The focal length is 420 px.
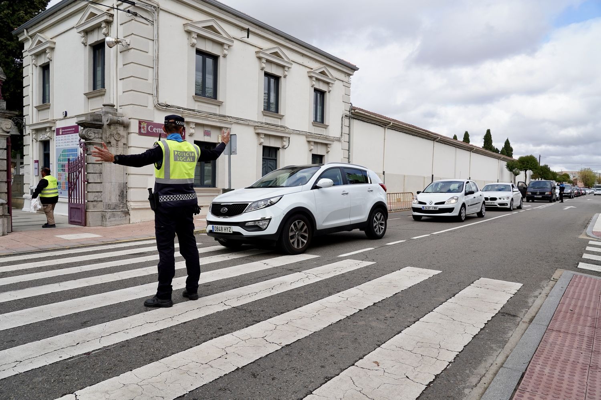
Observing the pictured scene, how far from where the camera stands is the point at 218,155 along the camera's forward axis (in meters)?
5.25

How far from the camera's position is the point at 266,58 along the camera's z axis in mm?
18016

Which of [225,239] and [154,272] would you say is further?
[225,239]

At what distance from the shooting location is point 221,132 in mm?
16172

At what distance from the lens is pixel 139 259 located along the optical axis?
7578mm

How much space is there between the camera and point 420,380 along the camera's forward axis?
3.07m

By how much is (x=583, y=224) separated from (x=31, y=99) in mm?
23167

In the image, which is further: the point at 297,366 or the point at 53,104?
the point at 53,104

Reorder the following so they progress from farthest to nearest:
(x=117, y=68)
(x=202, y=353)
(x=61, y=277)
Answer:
(x=117, y=68) → (x=61, y=277) → (x=202, y=353)

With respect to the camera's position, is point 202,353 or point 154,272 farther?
point 154,272

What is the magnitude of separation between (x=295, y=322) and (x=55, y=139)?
1644cm

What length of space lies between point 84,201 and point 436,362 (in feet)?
41.2

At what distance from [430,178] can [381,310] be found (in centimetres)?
3064

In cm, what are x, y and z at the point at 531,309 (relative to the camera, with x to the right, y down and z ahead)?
(264, 124, 476)

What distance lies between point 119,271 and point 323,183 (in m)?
3.93

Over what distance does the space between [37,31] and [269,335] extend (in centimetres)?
1999

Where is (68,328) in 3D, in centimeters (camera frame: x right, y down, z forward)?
(-223, 123, 401)

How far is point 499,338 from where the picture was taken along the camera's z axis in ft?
12.8

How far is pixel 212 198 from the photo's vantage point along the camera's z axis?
16.5 m

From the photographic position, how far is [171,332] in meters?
3.90

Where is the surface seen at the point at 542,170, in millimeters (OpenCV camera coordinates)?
(38539, -4694, 66562)

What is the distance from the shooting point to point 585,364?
3303 mm

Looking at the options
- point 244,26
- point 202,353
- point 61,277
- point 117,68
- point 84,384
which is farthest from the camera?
point 244,26
